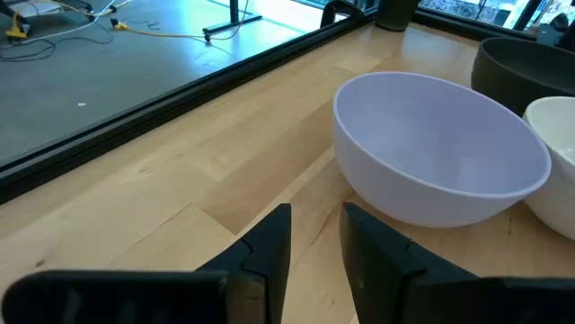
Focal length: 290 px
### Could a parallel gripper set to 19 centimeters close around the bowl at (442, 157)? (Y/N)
Y

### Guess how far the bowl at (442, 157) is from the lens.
Around 27.3 centimeters

